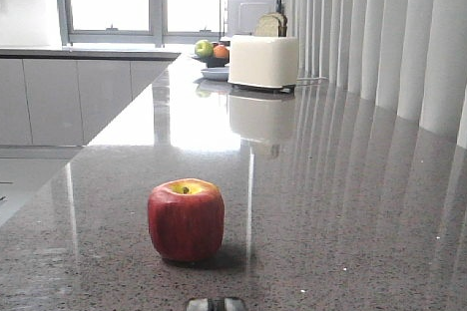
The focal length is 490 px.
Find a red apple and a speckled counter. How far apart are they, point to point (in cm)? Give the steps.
Red apple: pixel (185, 221), depth ≈ 41.1 cm
Speckled counter: pixel (376, 285), depth ≈ 39.6 cm
Gap across the image ≈ 16.2 cm
Depth gap = 41.1 - 39.6 = 1.5 cm
Straight-line distance = sqrt(gap across the image^2 + depth gap^2) = sqrt(16.2^2 + 1.5^2) = 16.3 cm
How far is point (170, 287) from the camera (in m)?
0.384
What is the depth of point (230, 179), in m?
0.663
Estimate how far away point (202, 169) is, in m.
0.707
